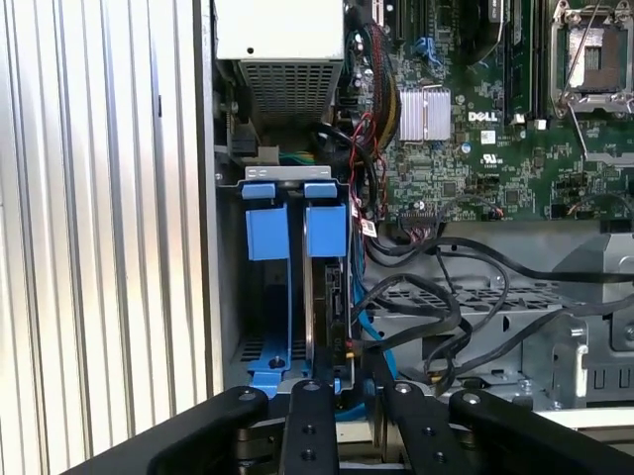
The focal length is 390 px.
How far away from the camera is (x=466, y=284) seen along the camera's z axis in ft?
1.203

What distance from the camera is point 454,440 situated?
83 mm

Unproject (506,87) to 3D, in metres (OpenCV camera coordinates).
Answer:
(0.167, -0.136, 0.341)

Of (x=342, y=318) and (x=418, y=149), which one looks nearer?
(x=342, y=318)

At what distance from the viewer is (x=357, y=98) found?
1.093ft

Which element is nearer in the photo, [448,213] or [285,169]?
[285,169]

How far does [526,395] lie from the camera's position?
24.6 cm

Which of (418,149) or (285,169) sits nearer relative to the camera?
(285,169)

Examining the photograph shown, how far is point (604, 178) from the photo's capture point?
14.02 inches

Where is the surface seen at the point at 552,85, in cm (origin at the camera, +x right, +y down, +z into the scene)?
(21.1, -14.1, 34.7)

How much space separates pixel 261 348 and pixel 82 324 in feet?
0.619

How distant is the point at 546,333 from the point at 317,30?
227mm

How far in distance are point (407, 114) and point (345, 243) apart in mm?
179

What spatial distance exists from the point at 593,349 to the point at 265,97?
288 mm

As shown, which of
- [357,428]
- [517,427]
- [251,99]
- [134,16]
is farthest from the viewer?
[134,16]

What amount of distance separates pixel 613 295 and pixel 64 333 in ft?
1.456

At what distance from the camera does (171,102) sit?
1.135ft

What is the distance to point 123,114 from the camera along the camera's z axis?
0.342 meters

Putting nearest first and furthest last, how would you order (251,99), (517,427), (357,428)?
(517,427) → (357,428) → (251,99)

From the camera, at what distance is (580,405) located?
0.712 feet

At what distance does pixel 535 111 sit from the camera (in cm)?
33.7

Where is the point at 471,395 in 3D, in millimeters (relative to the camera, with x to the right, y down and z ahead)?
(41, 40, 102)

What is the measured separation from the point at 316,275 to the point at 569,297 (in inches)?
8.54
